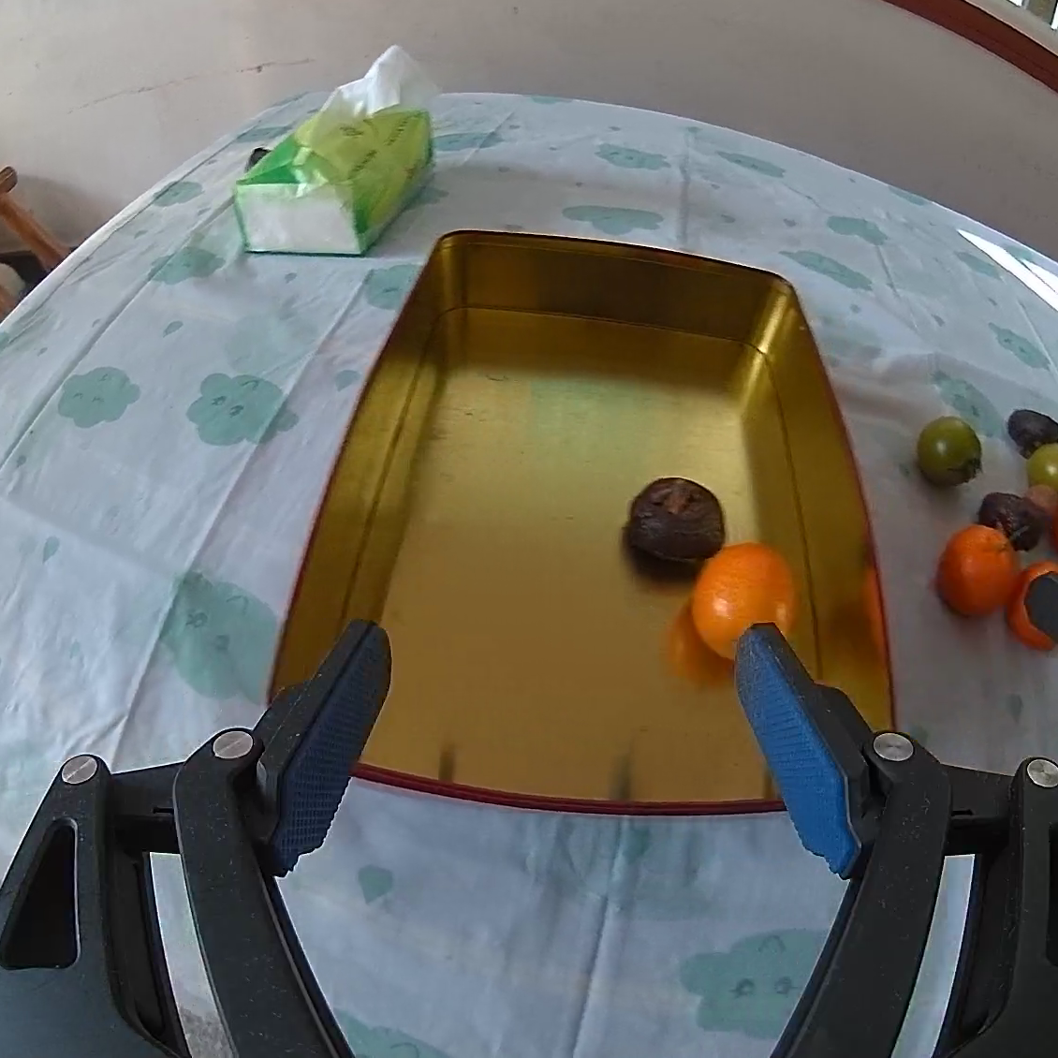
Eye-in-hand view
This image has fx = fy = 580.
With x increasing toward the image's left edge, which of the orange near (742, 595) or the green tissue pack near (336, 179) has the smaller x?

The orange

If someone pokes the left side of the green tissue pack near (336, 179) from the camera's perspective, does it slide closer or farther with respect to the dark brown fruit near (675, 518)?

Closer

If a printed copy of the photo were rotated by 180 degrees twice, where would the orange near (742, 595) be, right or left?

Right

Suppose a radar at the camera lens pinged once. Would the echo off the green tissue pack near (336, 179) arrive after the echo off the orange near (742, 595)?

Yes

